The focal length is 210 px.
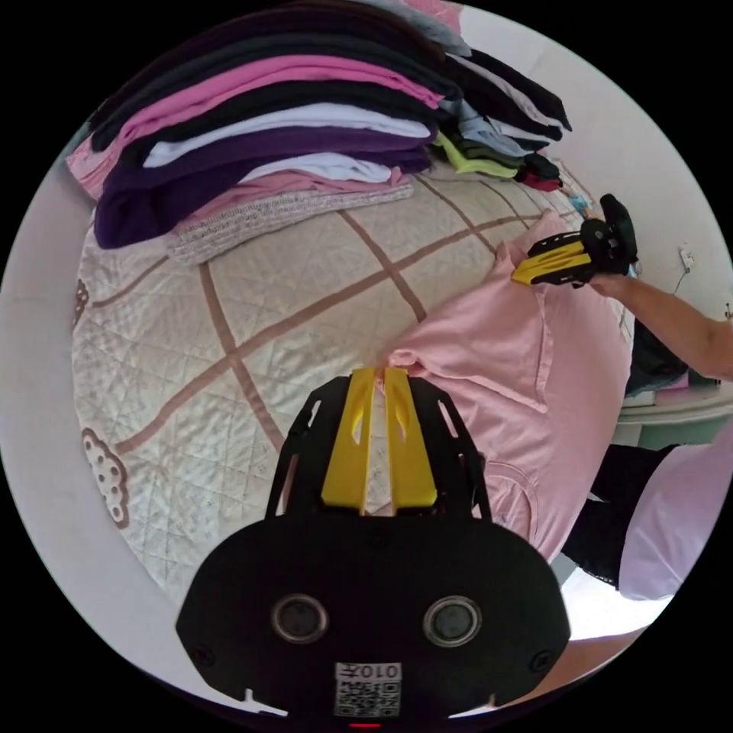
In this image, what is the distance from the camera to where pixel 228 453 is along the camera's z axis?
0.572 ft

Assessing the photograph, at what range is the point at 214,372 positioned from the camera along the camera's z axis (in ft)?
0.597

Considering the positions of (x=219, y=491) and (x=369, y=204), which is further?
(x=369, y=204)

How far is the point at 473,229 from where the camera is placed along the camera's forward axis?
0.936ft

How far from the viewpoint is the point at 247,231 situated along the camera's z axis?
0.632 ft

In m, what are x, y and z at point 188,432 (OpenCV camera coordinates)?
(-0.182, 0.060, 0.166)

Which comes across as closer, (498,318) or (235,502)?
(235,502)

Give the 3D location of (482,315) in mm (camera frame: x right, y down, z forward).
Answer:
(146, -74, 245)

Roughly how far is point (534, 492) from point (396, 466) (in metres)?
0.320

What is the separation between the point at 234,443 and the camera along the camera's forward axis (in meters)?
0.177

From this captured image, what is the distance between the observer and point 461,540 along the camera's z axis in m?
0.044

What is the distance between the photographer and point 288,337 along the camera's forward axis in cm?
20.3

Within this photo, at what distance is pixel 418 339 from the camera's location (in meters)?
0.219

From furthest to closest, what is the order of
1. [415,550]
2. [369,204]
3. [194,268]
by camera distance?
[369,204] > [194,268] > [415,550]

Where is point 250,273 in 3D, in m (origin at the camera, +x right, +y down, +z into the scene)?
(-0.135, -0.114, 0.206)

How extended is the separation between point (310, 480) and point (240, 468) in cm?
16.2

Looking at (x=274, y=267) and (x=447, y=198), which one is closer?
(x=274, y=267)

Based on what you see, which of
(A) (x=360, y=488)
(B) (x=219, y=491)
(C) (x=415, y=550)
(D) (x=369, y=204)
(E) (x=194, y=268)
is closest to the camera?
(C) (x=415, y=550)

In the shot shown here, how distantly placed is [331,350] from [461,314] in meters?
0.158

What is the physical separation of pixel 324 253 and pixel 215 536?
0.344 meters

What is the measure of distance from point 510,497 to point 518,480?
2.5 cm

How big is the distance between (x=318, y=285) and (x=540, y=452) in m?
0.375

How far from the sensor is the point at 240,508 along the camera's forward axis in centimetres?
16.7
